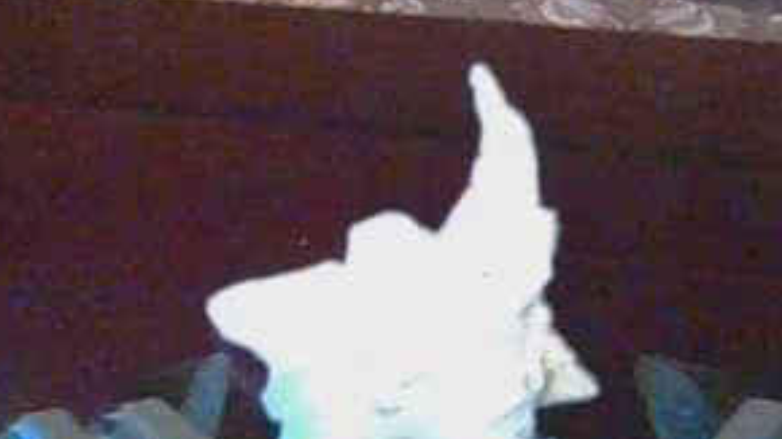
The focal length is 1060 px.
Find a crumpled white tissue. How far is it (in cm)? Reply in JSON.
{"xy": [403, 327], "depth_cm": 21.2}
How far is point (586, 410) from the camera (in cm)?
22.9
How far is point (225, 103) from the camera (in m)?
0.334
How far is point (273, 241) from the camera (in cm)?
27.8
